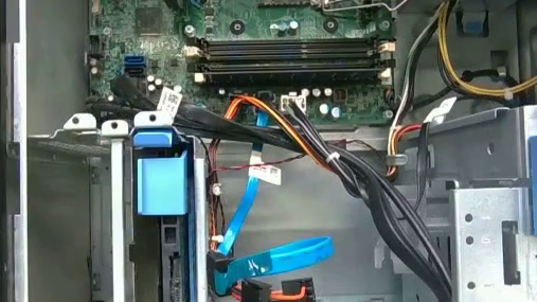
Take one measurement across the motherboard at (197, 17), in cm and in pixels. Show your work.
Actual size ≈ 24.3 cm
Opposite edges: (90, 17), (392, 17)
Size in the image = 392 − 90 = 302 px
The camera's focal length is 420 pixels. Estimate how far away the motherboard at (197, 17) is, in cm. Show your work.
Distance from the camera = focal length × actual size / size in the image = 420 × 24.3 / 302 = 33.8 cm
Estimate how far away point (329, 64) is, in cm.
32.7
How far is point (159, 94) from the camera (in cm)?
33.5
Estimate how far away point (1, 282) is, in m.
0.18
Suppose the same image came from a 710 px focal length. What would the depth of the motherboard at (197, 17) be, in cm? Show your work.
Distance from the camera = focal length × actual size / size in the image = 710 × 24.3 / 302 = 57.1 cm
